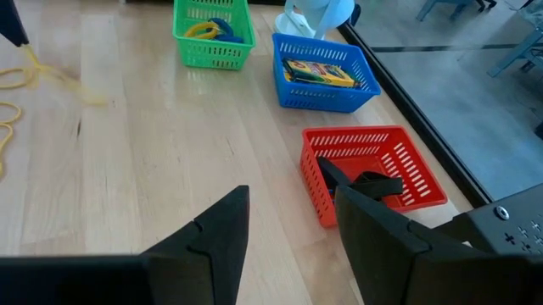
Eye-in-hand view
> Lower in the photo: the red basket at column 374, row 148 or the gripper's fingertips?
the gripper's fingertips
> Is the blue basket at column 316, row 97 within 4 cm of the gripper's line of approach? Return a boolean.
false
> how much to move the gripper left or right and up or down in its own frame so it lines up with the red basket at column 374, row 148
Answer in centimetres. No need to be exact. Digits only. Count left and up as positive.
(-14, -8)
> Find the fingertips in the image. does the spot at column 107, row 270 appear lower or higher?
lower
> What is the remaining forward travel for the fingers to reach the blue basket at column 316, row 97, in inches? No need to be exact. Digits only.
12
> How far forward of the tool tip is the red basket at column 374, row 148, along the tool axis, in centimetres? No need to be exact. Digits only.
27
